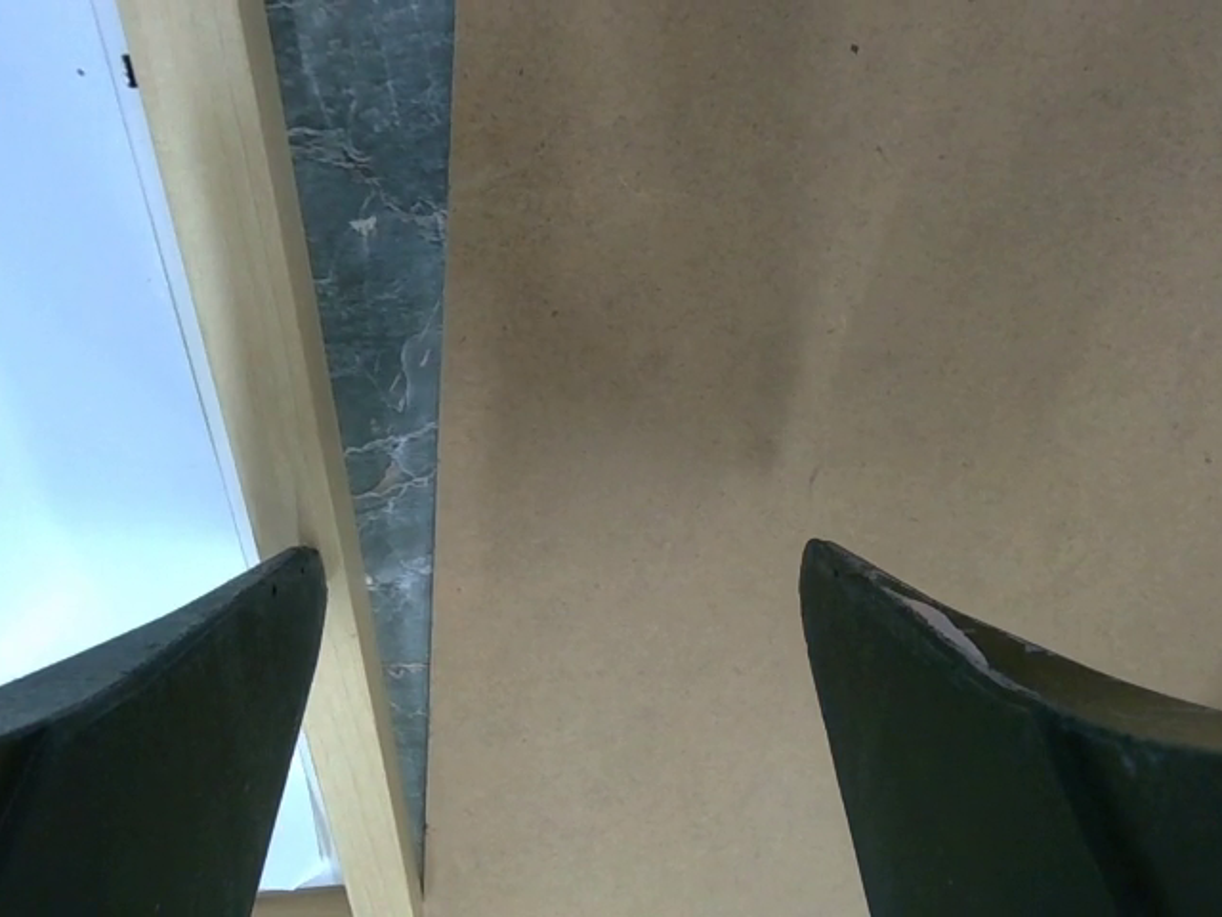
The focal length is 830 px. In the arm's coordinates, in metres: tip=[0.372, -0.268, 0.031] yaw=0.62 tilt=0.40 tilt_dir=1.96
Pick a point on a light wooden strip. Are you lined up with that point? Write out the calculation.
Light wooden strip: at (199, 39)
Going straight down, the gripper lands at: (549, 508)
Error right in the picture ≈ -0.046 m
Error up in the picture ≈ 0.086 m
Picture right, in the arm's axes = (cos(yaw), sin(yaw)) = (cos(0.62), sin(0.62)) = (0.814, 0.581)
Picture up, in the arm's axes = (-sin(yaw), cos(yaw)) = (-0.581, 0.814)
Move = error right × picture right + error up × picture up = -0.046 × (0.814, 0.581) + 0.086 × (-0.581, 0.814) = (-0.087, 0.043) m
Target = tip + move = (0.372, -0.268) + (-0.087, 0.043) = (0.285, -0.225) m
Distance to move = √((-0.087)² + 0.043²) = 0.097 m
Lined up (within 0.02 m)? 0.097 ≥ 0.02, so no
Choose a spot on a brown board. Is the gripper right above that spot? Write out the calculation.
Brown board: at (907, 262)
Going straight down, the gripper lands at: (549, 508)
Error right in the picture ≈ 0.064 m
Error up in the picture ≈ 0.049 m
Picture right, in the arm's axes = (cos(yaw), sin(yaw)) = (cos(0.62), sin(0.62)) = (0.814, 0.581)
Picture up, in the arm's axes = (-sin(yaw), cos(yaw)) = (-0.581, 0.814)
Move = error right × picture right + error up × picture up = 0.064 × (0.814, 0.581) + 0.049 × (-0.581, 0.814) = (0.024, 0.077) m
Target = tip + move = (0.372, -0.268) + (0.024, 0.077) = (0.396, -0.191) m
Distance to move = √(0.024² + 0.077²) = 0.081 m
Lined up (within 0.02 m)? 0.081 ≥ 0.02, so no
